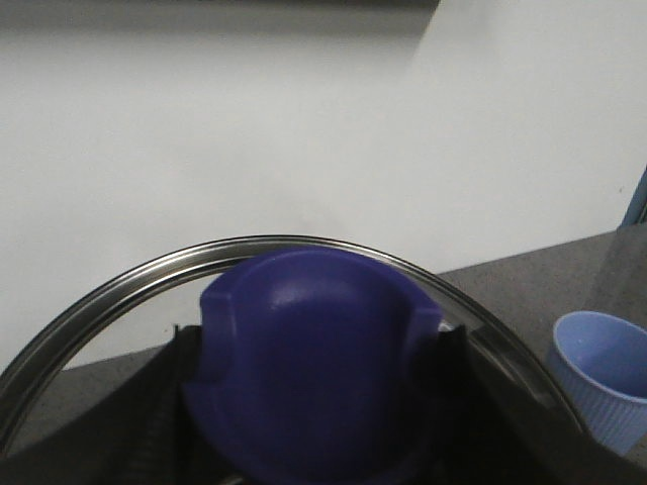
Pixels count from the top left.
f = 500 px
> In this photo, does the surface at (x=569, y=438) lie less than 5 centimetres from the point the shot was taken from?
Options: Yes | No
No
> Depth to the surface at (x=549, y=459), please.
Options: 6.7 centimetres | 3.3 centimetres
6.7 centimetres
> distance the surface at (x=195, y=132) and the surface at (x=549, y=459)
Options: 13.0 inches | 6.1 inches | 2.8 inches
13.0 inches
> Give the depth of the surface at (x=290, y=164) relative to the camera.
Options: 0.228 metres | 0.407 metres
0.407 metres
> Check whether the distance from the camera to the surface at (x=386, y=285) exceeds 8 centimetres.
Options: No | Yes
Yes
